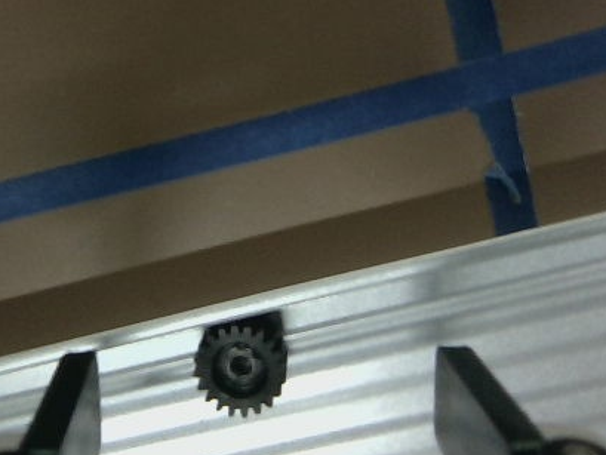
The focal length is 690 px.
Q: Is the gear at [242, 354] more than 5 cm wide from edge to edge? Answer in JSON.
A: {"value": false}
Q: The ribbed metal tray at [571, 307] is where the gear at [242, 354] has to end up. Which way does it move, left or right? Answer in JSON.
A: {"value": "right"}
